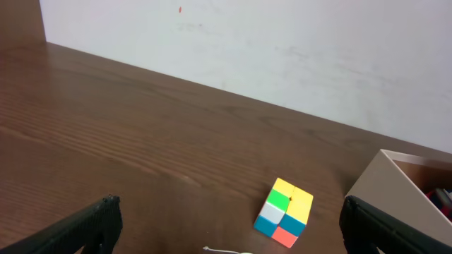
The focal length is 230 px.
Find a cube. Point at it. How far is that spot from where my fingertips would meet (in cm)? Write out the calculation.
Where the fingertips would meet: pixel (225, 208), depth ≈ 9.5 cm
Cube: pixel (281, 221), depth ≈ 26.0 cm
Forward = object depth − fingertip depth = 26.0 − 9.5 = 16.5 cm
Right of the fingertips ≈ 6.2 cm
Down from the fingertips ≈ 7.3 cm
Total distance = √(forward² + right² + down²) = √(16.5² + 6.2² + 7.3²) = 19.1 cm
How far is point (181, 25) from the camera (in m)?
0.558
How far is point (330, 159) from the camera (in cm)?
46.4
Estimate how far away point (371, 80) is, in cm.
55.6
